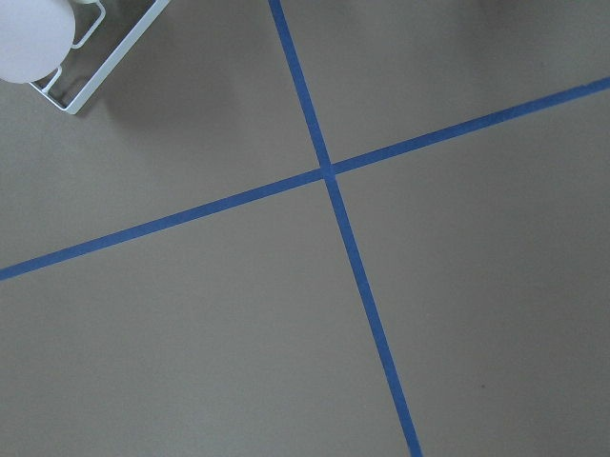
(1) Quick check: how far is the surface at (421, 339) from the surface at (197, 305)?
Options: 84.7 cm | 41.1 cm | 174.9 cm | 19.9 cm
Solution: 19.9 cm
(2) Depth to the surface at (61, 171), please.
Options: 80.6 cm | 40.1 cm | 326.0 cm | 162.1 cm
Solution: 40.1 cm
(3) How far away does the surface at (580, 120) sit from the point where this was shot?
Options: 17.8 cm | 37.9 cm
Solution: 37.9 cm
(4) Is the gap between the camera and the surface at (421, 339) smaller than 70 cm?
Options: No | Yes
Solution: Yes
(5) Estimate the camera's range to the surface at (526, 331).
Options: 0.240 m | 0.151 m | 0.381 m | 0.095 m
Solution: 0.381 m
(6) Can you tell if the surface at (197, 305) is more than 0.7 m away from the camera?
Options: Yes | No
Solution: No
